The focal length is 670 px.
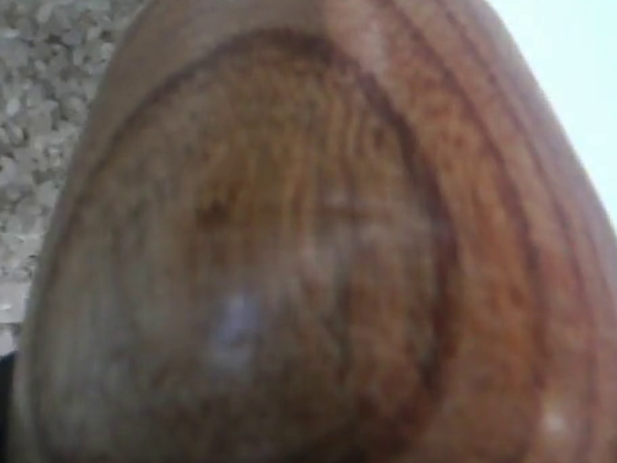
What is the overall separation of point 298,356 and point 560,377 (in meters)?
0.026

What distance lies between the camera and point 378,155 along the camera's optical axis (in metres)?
0.067

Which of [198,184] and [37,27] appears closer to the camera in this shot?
[198,184]

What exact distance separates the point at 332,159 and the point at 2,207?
0.093 metres

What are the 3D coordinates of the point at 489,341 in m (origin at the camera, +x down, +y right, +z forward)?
(0.011, 0.017, 0.064)

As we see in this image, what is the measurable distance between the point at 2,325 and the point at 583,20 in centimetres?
23.7

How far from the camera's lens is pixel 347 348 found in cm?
6.2

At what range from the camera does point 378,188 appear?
0.216ft

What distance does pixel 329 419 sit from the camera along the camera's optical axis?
61mm

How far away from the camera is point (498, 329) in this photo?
0.065m

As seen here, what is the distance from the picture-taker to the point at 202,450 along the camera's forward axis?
0.063m

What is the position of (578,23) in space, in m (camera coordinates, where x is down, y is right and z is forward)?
(-0.083, 0.107, 0.260)

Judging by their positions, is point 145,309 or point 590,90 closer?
point 145,309

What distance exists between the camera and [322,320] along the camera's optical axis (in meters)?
0.062

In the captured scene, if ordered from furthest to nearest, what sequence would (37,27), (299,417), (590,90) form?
(590,90), (37,27), (299,417)

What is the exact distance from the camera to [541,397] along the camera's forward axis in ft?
0.212

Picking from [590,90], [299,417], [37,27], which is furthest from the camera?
[590,90]

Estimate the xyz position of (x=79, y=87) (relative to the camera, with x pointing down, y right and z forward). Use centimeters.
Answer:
(-3.0, -4.8, 14.0)

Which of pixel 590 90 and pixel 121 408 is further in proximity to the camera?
pixel 590 90

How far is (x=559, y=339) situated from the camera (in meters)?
0.067
